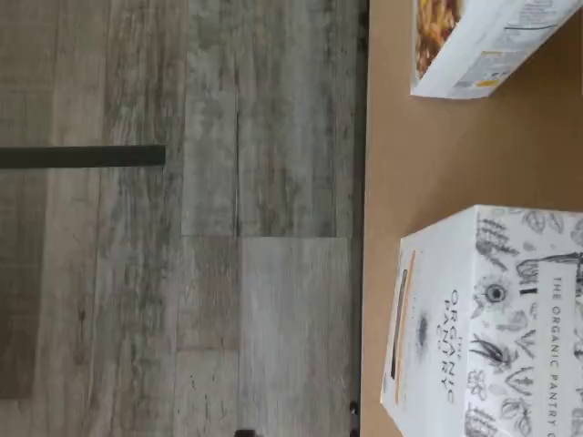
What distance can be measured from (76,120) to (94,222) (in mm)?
93

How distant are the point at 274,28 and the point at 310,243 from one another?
7.72 inches

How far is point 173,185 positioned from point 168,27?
144mm

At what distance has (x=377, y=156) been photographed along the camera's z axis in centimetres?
41.0

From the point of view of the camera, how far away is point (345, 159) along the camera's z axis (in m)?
0.48

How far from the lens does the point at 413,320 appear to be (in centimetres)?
31.2

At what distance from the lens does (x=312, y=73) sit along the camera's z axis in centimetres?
49.2

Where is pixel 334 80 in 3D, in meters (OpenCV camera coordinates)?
(0.032, -0.132, 0.491)

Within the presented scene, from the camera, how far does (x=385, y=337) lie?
39.5 cm

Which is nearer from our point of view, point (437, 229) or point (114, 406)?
point (437, 229)

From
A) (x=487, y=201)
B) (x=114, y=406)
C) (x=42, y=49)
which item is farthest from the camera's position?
(x=42, y=49)

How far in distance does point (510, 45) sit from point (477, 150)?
0.344 ft

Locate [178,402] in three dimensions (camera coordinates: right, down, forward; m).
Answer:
(-0.102, 0.146, 0.463)

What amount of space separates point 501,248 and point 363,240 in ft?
0.62

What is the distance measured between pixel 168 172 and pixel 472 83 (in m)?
0.26

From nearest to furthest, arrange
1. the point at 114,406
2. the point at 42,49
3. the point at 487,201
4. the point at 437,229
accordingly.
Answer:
the point at 437,229 < the point at 487,201 < the point at 114,406 < the point at 42,49

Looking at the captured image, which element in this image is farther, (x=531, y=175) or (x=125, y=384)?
(x=125, y=384)

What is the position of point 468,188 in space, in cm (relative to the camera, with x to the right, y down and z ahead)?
(12.5, -2.9, 40.5)

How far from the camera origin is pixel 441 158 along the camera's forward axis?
1.337 feet

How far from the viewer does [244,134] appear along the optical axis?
0.49m

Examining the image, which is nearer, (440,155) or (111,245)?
(440,155)

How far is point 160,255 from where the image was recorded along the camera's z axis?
0.47 m

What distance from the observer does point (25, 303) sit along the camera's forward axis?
473mm
